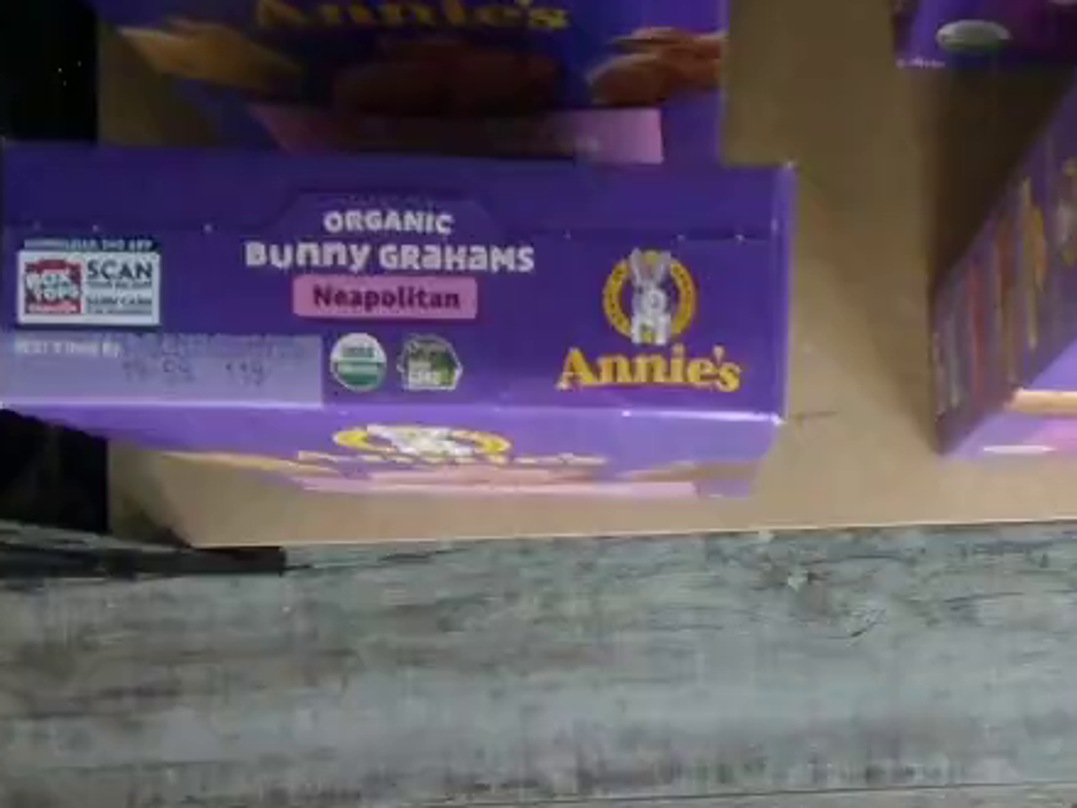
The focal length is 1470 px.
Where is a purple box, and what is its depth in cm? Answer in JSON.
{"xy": [324, 321], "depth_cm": 25.3}
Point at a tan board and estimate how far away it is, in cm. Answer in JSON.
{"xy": [901, 150], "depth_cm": 45.3}
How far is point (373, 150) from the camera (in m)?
0.405
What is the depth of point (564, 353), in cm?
25.2
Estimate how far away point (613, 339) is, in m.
0.252
